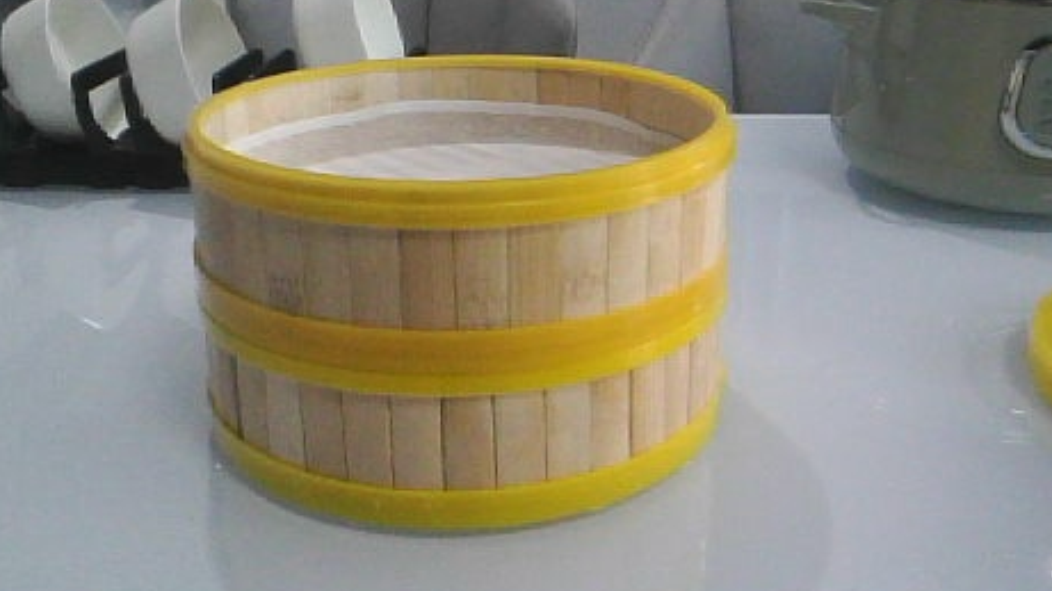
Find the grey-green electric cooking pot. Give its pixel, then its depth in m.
(975, 106), 0.659 m
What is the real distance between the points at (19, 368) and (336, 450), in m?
0.224
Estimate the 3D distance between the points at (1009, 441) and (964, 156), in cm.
26.2
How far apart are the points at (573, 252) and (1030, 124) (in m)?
0.391
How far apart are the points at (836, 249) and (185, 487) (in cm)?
40.3
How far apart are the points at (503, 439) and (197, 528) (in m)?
0.119
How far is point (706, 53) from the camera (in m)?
1.058
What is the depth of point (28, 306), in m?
0.598
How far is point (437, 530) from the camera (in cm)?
40.0
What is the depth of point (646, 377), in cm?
40.7
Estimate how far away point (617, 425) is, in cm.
40.6
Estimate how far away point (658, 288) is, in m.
0.398
